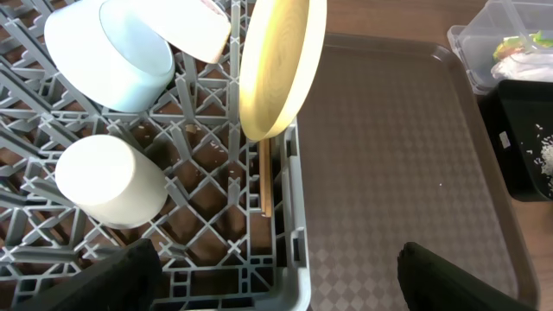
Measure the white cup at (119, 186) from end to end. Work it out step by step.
True size: about 9.9 cm
Opposite edges: (68, 148), (155, 214)
Size in pixels = sqrt((155 - 68)^2 + (214 - 148)^2) = 109 px
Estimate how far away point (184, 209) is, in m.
0.311
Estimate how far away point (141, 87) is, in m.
0.272
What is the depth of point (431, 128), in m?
0.414
